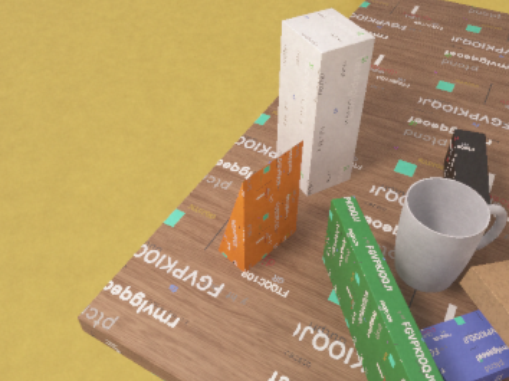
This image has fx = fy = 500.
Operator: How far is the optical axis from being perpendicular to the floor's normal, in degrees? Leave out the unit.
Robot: 46
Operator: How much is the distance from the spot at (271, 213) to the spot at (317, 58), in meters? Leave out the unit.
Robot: 0.165
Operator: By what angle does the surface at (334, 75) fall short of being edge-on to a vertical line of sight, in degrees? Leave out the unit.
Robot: 0
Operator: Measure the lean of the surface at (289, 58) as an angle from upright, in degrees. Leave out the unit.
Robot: 0
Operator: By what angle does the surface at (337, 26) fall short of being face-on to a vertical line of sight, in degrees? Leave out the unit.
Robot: 0
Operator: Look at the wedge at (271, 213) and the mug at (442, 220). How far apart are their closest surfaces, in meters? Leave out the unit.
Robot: 0.107
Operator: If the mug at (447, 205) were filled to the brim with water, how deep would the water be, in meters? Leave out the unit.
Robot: 0.091
